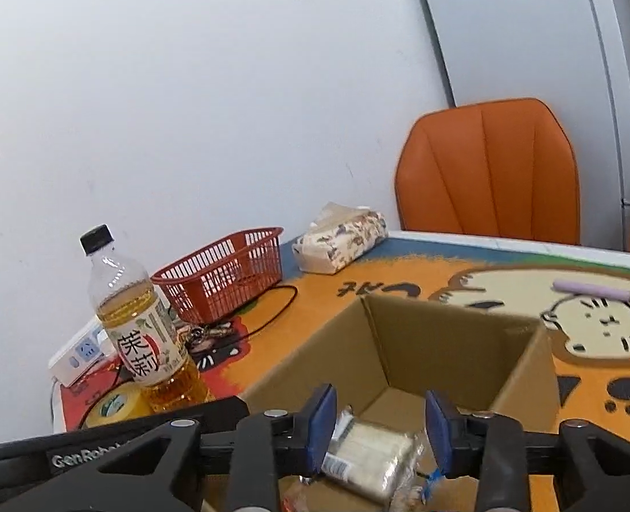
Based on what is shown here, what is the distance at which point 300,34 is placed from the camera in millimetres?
896

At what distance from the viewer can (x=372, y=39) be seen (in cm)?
101.3

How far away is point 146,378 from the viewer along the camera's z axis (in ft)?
1.255

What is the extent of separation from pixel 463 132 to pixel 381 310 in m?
0.884

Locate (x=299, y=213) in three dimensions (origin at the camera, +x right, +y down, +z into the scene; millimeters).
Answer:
(-36, -94, 953)

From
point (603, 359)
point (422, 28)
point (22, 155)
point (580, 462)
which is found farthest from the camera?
point (422, 28)

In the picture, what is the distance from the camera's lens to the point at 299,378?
29.7cm

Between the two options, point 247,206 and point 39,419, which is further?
point 247,206

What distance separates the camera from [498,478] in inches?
2.44

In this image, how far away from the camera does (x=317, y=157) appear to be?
38.02 inches

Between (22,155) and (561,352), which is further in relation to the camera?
(22,155)

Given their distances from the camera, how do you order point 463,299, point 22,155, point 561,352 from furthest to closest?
point 22,155 > point 463,299 > point 561,352

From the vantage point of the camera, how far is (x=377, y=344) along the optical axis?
0.347 metres

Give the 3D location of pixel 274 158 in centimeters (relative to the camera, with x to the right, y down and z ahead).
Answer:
(-9.0, -20.8, 90.6)

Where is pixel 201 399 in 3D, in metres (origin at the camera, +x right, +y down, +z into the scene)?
(-0.121, 0.145, 0.416)

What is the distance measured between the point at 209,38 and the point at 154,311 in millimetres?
637

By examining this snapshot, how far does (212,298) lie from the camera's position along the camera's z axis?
615 mm

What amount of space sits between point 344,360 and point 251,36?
766 mm

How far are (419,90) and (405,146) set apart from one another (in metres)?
0.183

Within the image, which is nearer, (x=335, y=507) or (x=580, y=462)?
(x=580, y=462)

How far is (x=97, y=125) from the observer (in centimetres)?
68.0

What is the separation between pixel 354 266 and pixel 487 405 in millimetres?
394

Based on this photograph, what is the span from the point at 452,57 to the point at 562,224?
1.869 ft
